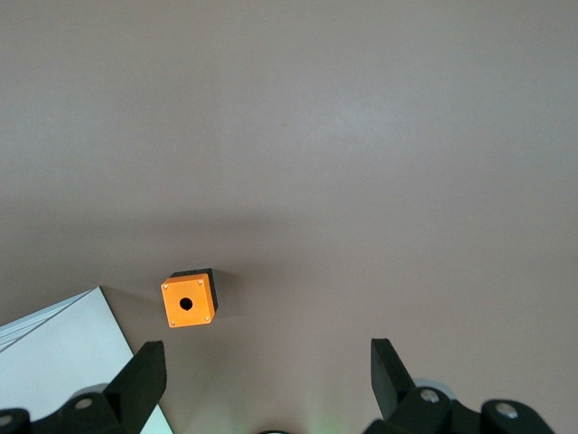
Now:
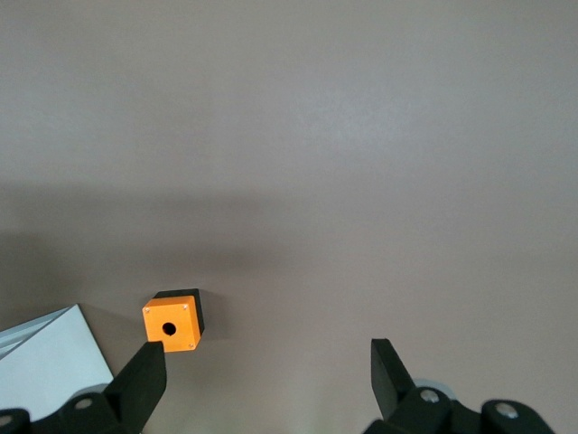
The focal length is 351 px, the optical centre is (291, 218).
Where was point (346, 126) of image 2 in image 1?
[344, 111]
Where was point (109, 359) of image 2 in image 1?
[127, 334]
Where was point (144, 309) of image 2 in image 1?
[163, 286]
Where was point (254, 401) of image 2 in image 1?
[265, 376]
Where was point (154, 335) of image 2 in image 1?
[172, 310]
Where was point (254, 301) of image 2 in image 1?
[263, 278]
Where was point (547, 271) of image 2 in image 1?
[537, 243]
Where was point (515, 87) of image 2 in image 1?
[498, 71]
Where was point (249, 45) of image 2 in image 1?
[254, 40]
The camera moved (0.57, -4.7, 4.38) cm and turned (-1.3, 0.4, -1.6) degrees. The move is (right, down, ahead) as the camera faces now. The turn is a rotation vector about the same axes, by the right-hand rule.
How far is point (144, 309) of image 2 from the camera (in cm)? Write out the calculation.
In image 1: (163, 286)
Lens distortion: small
Without the rotation = (163, 286) rotated by (1.3, -0.4, 1.6) degrees = (159, 274)
Disparity in y = 274 - 309 = -35 px
Pixels from centre = 274 - 218 = 56 px
Depth = (focal length × move down - pixels from centre × move ahead) / disparity = (351 × (-4.7) - 56 × 4.38) / (-35) = (-1649.7 - 245.28) / (-35) = -1894.98 / (-35) = 54.1 cm
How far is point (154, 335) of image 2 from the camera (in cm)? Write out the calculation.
In image 1: (172, 310)
Lens distortion: small
Without the rotation = (172, 310) rotated by (1.3, -0.4, 1.6) degrees = (168, 298)
Disparity in y = 298 - 335 = -37 px
Pixels from centre = 298 - 218 = 80 px
Depth = (focal length × move down - pixels from centre × move ahead) / disparity = (351 × (-4.7) - 80 × 4.38) / (-37) = (-1649.7 - 350.4) / (-37) = -2000.1 / (-37) = 54.1 cm
